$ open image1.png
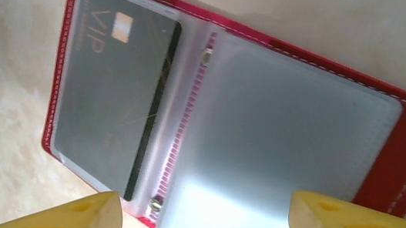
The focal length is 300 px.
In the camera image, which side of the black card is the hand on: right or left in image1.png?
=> right
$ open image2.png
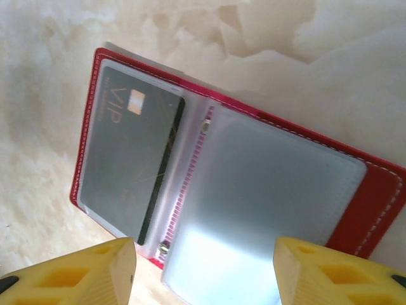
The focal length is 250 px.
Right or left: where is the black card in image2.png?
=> left
